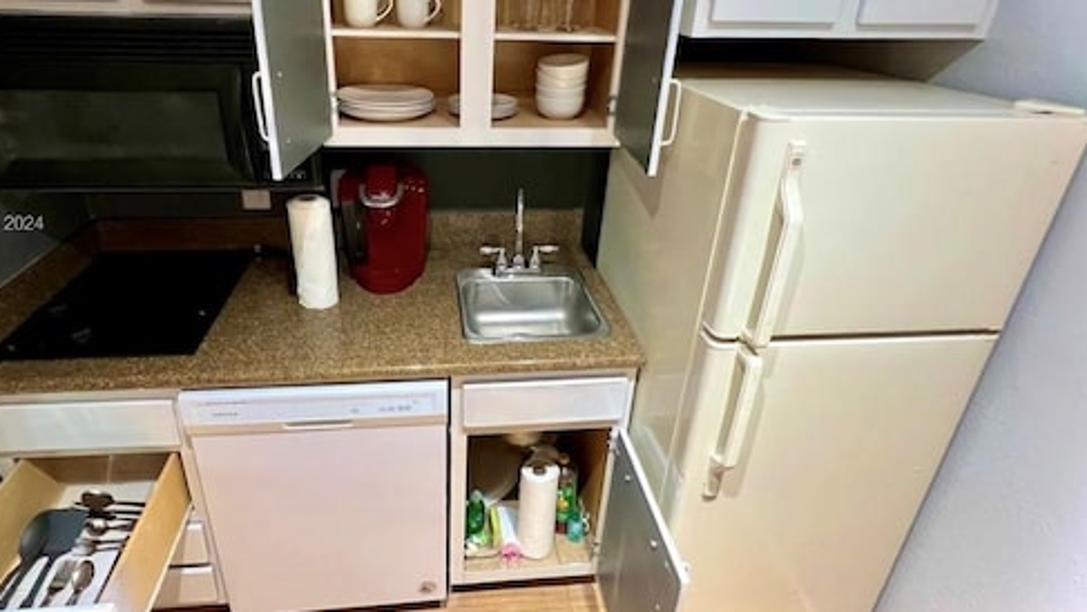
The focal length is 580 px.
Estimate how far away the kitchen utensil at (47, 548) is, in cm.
132.4
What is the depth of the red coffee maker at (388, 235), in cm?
159.7
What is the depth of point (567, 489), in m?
1.782
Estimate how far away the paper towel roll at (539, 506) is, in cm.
166.5
